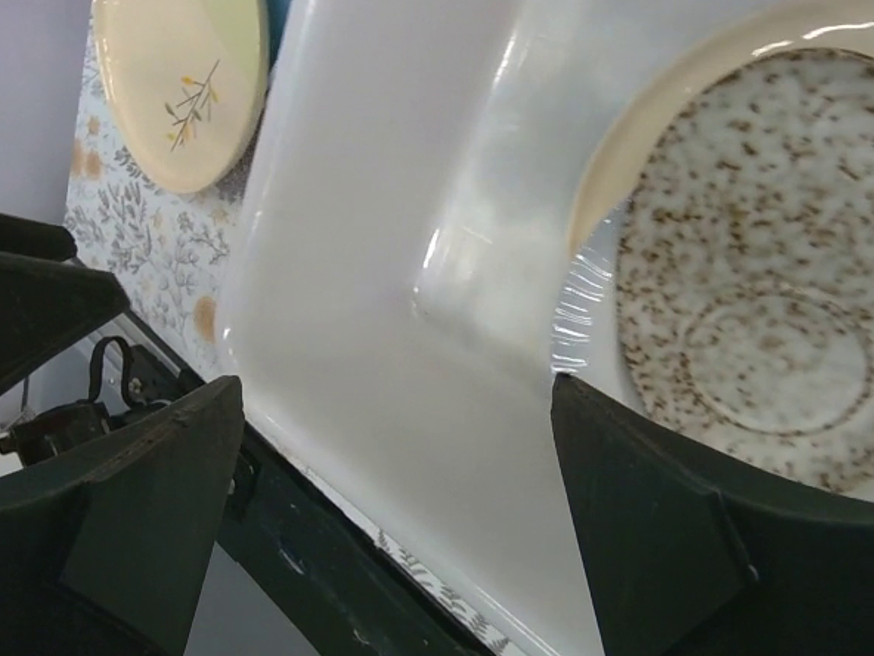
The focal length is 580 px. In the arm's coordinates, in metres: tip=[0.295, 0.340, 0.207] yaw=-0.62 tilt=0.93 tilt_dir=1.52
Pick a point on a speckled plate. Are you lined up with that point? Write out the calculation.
Speckled plate: pixel (734, 260)
Where the gripper would land if it went straight down: (584, 324)
Error right in the image ≈ 0.058 m
Error up in the image ≈ 0.030 m
Image right, in the arm's axes = (cos(yaw), sin(yaw)) = (cos(-0.62), sin(-0.62)) = (0.814, -0.581)
Image up, in the arm's axes = (-sin(yaw), cos(yaw)) = (0.581, 0.814)
Move = error right * image right + error up * image up = 0.058 * (0.814, -0.581) + 0.030 * (0.581, 0.814) = (0.065, -0.009) m
New position = tip + move = (0.295, 0.340) + (0.065, -0.009) = (0.360, 0.331) m
Distance to move = sqrt(0.065^2 + (-0.009)^2) = 0.066 m
Lined up (within 0.02 m)? 0.066 >= 0.02, so no
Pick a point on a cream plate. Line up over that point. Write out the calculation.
Cream plate: pixel (180, 19)
Where the gripper would land if it went straight down: (584, 324)
Error right in the image ≈ -0.287 m
Error up in the image ≈ 0.189 m
Image right, in the arm's axes = (cos(yaw), sin(yaw)) = (cos(-0.62), sin(-0.62)) = (0.814, -0.581)
Image up, in the arm's axes = (-sin(yaw), cos(yaw)) = (0.581, 0.814)
Move = error right * image right + error up * image up = -0.287 * (0.814, -0.581) + 0.189 * (0.581, 0.814) = (-0.124, 0.321) m
New position = tip + move = (0.295, 0.340) + (-0.124, 0.321) = (0.171, 0.661) m
Distance to move = sqrt((-0.124)^2 + 0.321^2) = 0.344 m
Lined up to begin with (within 0.02 m)? 0.344 >= 0.02, so no
